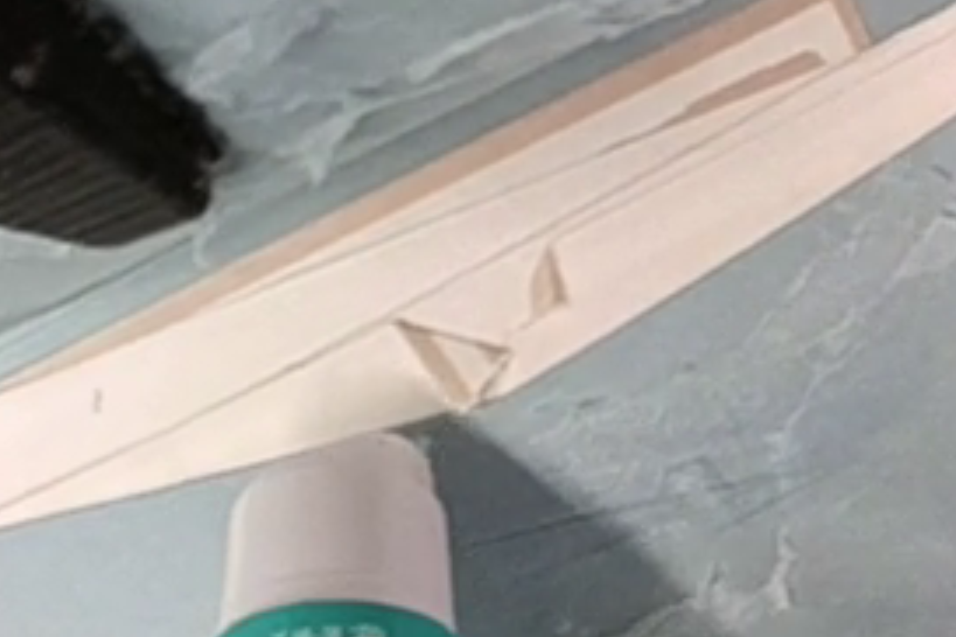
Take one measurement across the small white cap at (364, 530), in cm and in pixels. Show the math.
True span ≈ 2.0 cm
Edge pixels: (231, 533), (445, 529)
Span in the image = sqrt((445 - 231)^2 + (533 - 529)^2) = 214 px
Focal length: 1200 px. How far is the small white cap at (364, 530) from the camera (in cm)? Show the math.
Distance = focal length * true span / span in the image = 1200 * 2.0 / 214 = 11.2 cm
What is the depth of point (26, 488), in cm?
14.0
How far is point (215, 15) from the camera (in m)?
0.07
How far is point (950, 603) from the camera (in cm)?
9.8
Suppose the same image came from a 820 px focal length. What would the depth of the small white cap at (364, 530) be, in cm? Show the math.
Distance = focal length * true span / span in the image = 820 * 2.0 / 214 = 7.7 cm
